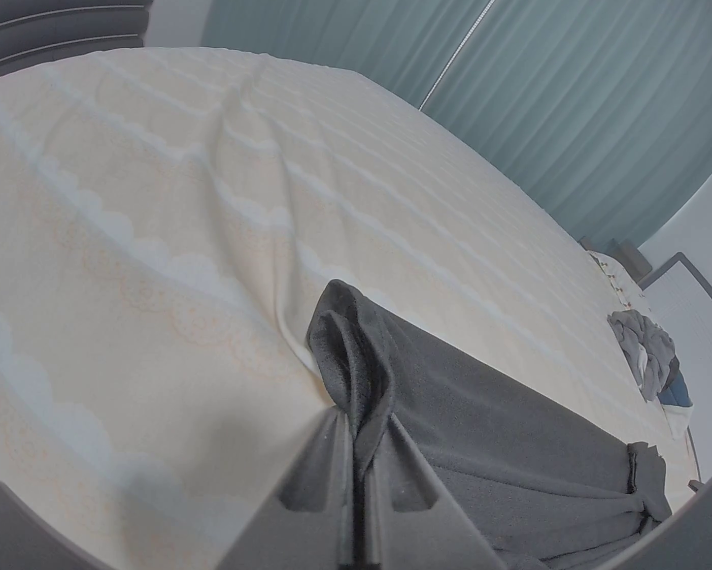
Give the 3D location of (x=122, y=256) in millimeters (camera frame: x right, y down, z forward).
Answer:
(-107, -12, 96)

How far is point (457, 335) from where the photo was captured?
18.8 centimetres

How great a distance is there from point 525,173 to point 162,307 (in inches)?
67.86

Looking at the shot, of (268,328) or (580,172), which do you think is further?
(580,172)

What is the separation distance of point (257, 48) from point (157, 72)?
5.501 feet

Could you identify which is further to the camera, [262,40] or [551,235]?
[262,40]

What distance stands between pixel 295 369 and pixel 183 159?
6.19 inches

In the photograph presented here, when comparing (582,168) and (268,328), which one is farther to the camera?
(582,168)

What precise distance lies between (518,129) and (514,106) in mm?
130

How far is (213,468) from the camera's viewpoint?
0.07 m

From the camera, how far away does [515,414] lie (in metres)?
0.15

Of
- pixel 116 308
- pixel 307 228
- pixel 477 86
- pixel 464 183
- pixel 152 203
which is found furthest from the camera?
pixel 477 86

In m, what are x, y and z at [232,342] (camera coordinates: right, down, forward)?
(-0.052, 0.025, 0.104)

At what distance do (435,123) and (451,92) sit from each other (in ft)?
1.52

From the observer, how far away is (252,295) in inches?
4.81

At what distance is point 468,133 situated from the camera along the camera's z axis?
1.27 m

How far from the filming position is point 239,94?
0.839 feet

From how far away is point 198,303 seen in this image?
0.343ft

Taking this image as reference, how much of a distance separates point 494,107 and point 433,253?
1442mm

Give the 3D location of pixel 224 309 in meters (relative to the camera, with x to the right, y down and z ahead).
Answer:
(-0.059, 0.011, 0.110)

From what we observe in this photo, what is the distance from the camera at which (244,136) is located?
20.0cm

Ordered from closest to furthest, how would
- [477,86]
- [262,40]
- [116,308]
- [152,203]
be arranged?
[116,308]
[152,203]
[477,86]
[262,40]

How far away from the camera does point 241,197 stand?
0.15 meters
